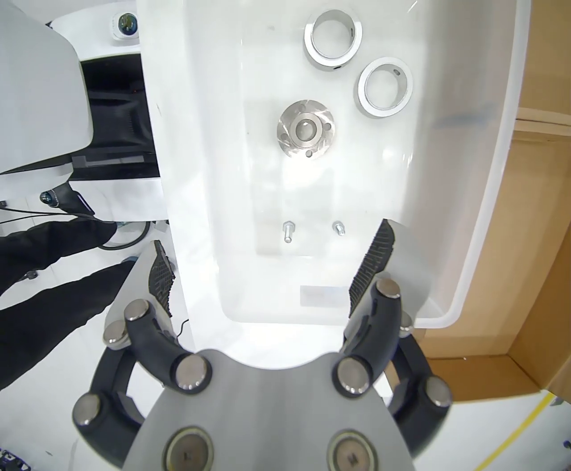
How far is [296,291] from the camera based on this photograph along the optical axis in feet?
0.703

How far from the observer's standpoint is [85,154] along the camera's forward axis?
595 millimetres

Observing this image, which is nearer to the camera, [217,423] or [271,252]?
[217,423]

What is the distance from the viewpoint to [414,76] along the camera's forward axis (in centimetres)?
18.4

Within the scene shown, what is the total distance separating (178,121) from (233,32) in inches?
3.89

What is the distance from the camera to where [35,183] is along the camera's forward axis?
0.854 feet

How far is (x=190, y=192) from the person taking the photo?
251 mm

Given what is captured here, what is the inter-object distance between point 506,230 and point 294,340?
1.005 ft

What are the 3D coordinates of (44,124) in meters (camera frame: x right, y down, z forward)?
(-0.251, -0.112, 0.220)

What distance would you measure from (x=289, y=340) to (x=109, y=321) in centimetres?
28.8

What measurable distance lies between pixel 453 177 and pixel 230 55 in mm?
222

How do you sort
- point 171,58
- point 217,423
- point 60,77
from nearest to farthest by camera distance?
point 217,423 < point 171,58 < point 60,77

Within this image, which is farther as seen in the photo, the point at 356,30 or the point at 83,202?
the point at 83,202

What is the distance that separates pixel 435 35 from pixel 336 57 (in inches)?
3.37

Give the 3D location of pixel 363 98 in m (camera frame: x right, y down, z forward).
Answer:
(0.082, -0.118, 0.193)

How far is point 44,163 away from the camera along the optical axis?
10.01 inches

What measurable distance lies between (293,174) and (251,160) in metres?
0.047

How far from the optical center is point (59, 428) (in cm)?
219.9

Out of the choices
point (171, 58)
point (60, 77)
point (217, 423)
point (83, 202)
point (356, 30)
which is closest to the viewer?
point (217, 423)

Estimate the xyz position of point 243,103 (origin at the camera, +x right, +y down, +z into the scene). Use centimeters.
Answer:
(-3.1, -12.2, 21.1)

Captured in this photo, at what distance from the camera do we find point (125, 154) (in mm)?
607

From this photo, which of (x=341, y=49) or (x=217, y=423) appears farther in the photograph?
(x=341, y=49)

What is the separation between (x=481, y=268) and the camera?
24.6cm
